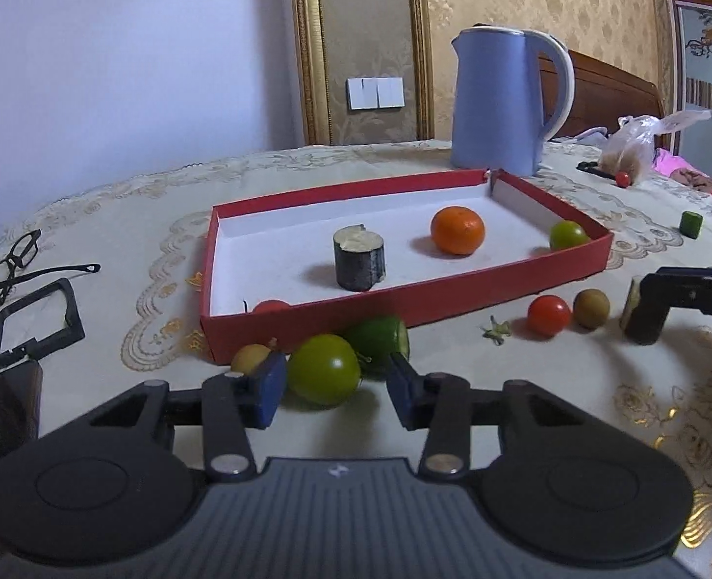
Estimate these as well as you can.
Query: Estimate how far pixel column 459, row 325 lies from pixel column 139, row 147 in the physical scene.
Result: about 94.6 cm
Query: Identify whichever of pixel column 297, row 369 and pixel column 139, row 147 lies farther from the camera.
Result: pixel column 139, row 147
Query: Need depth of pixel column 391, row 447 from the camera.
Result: about 15.2 cm
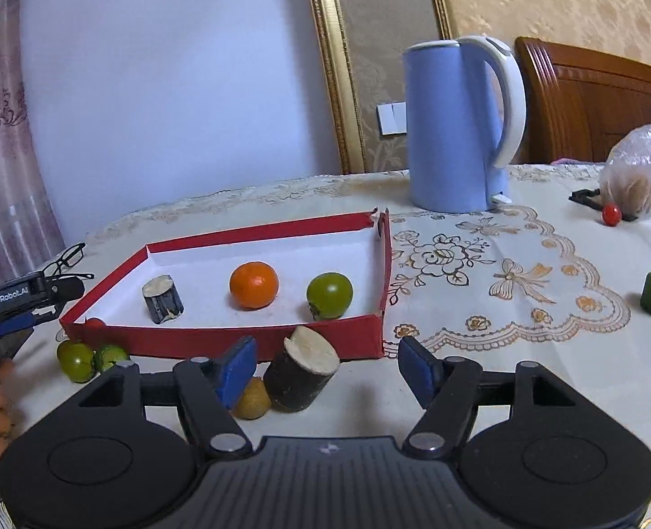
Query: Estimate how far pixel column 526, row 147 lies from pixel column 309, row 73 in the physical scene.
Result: about 73.2 cm
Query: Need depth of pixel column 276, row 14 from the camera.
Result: about 83.6 cm
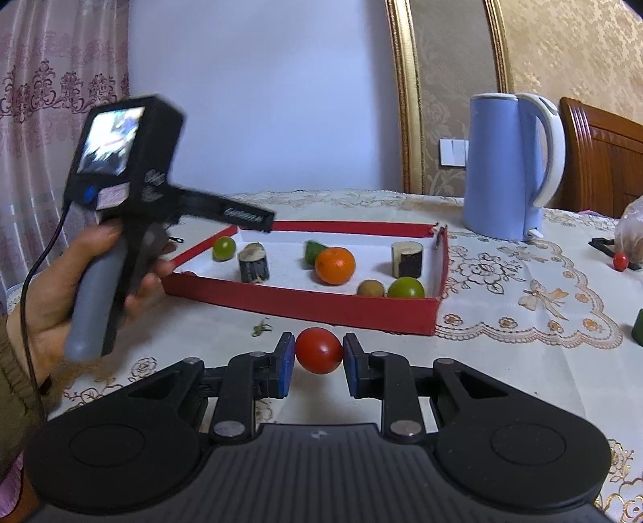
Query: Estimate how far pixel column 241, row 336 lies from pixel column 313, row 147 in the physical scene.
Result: about 95.7 cm
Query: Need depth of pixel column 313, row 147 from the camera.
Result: about 106.2 cm
